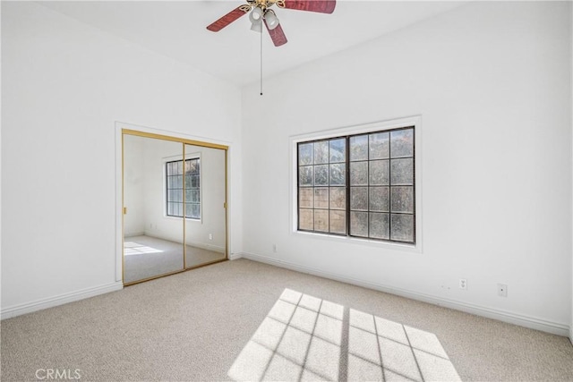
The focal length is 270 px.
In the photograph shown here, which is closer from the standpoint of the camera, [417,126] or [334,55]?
[417,126]

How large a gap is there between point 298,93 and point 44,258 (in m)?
3.75

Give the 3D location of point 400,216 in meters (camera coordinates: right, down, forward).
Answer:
(1.38, 0.31, 3.30)

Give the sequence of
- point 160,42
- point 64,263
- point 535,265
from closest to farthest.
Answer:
point 535,265
point 64,263
point 160,42

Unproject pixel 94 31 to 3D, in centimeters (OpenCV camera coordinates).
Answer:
(-227, -188, 323)

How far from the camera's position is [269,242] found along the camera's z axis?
4590 mm

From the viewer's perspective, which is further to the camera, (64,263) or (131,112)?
(131,112)

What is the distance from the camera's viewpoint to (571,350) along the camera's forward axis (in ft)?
7.02

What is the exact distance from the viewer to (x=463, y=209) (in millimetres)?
2812

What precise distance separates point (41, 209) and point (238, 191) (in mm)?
2729

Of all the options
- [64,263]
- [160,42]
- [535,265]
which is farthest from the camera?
[160,42]

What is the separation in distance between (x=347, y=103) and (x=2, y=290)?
14.0ft

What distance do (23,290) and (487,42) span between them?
523 centimetres

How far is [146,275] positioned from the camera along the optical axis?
3770mm

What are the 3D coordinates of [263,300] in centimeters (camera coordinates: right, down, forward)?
(-26, 124, 311)

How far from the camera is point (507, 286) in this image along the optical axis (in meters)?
2.60

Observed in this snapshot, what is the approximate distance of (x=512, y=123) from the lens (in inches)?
101

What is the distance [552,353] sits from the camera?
6.85 ft

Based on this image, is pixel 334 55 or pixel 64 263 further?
pixel 334 55

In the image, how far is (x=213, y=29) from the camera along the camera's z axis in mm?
2578

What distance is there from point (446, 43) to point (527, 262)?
2.33 m

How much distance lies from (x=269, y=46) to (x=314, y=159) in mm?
1666

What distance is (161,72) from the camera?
387 centimetres
